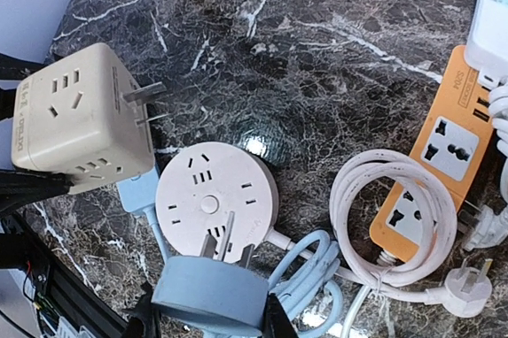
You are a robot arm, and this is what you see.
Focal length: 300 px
how much do i slide the jaws over and up or down so they're lined up on the plug at column 468, row 288
[cm] Tell me briefly.
=> Just 16.1 centimetres to the right and 4.8 centimetres down.
What is the two-direction offset between the gripper axis and the cream cube socket at column 76, row 128? [cm] Tell me briefly.
=> Translate 5.8 centimetres to the left and 4.8 centimetres up.
From this vantage point, how far off is the plug at column 468, row 288? [cm] Tell me briefly.
=> The camera is 13.6 centimetres from the plug at column 468, row 288.
